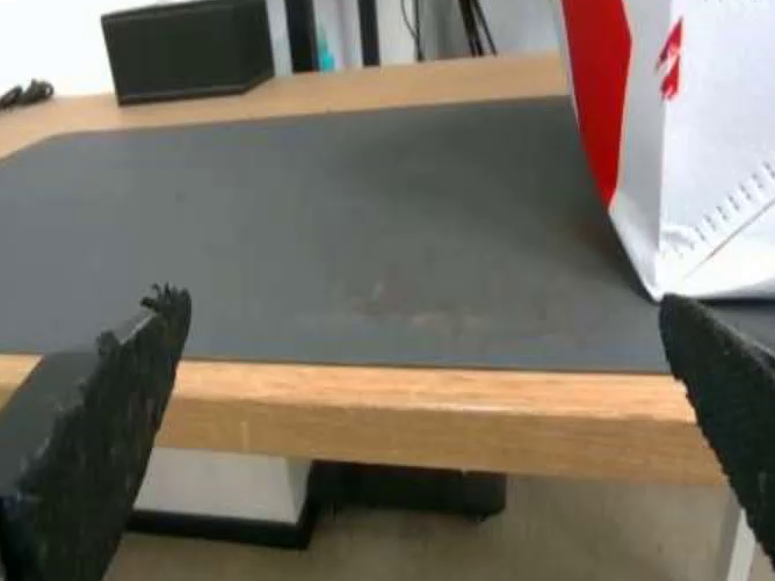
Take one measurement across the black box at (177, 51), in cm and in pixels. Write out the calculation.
Actual size ~ 22.6 cm
Endpoints: (109, 62), (269, 38)
Size in pixels = sqrt((269 - 109)**2 + (62 - 38)**2) = 162 px
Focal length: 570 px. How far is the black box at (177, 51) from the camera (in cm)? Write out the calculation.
Distance = focal length * actual size / size in pixels = 570 * 22.6 / 162 = 79.5 cm
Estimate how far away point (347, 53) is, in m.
1.499
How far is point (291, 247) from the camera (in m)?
0.363
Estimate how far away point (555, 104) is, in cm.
54.0
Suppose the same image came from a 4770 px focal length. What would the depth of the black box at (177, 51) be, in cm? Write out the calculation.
Distance = focal length * actual size / size in pixels = 4770 * 22.6 / 162 = 665.4 cm
